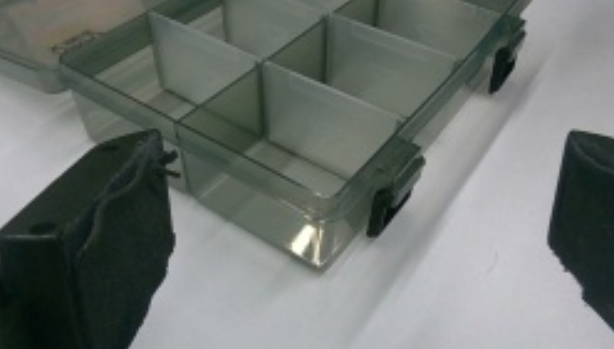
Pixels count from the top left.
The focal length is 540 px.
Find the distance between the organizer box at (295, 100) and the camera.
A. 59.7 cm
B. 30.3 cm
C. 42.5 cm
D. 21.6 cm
D
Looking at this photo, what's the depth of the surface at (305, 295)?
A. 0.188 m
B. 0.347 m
A
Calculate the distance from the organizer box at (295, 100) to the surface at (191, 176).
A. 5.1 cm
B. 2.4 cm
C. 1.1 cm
A
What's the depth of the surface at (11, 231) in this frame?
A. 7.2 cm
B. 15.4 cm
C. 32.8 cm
A
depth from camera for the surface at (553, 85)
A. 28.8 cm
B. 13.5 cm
A
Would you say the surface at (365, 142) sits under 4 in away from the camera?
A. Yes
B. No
B
